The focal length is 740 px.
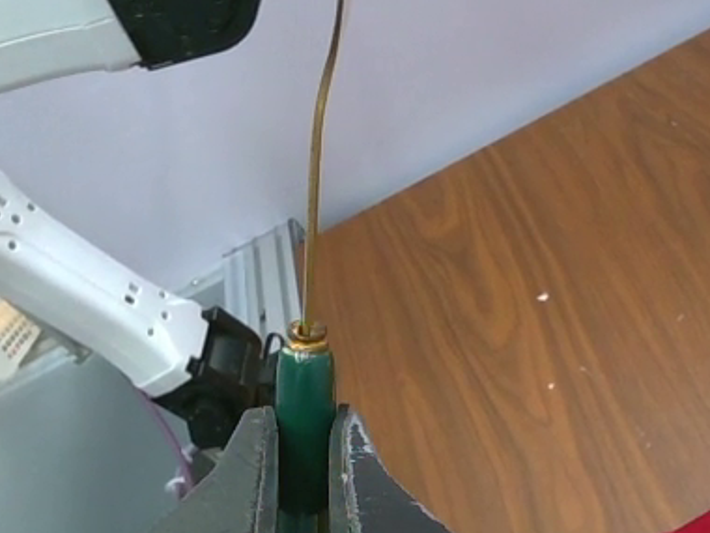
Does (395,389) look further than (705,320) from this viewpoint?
Yes

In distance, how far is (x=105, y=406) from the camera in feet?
2.621

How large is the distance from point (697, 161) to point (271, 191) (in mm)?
425

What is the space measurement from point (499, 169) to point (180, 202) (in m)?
0.345

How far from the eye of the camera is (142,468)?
0.703 meters

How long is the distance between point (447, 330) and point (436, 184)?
19.6 centimetres

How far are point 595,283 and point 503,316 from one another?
77mm

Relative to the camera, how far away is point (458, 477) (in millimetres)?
541

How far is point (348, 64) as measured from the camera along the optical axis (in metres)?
0.746

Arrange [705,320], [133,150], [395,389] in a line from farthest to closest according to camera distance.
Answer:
[133,150], [395,389], [705,320]

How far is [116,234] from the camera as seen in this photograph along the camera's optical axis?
831mm

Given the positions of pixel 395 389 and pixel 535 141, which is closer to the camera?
pixel 395 389

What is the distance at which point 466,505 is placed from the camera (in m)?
0.523

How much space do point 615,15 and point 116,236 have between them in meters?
0.573

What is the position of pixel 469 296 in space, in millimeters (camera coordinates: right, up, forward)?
(100, -27, 656)

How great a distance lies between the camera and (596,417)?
521mm

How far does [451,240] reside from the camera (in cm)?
71.5

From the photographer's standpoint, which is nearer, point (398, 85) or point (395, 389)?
point (395, 389)

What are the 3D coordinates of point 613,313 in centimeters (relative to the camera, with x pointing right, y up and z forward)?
(19.8, -3.7, 57.3)

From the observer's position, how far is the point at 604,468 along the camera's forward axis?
0.494 m

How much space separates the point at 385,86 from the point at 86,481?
0.508 meters

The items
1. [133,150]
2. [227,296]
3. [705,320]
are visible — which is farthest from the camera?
[227,296]

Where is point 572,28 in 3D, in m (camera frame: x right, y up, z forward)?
(0.214, 0.233, 0.761)
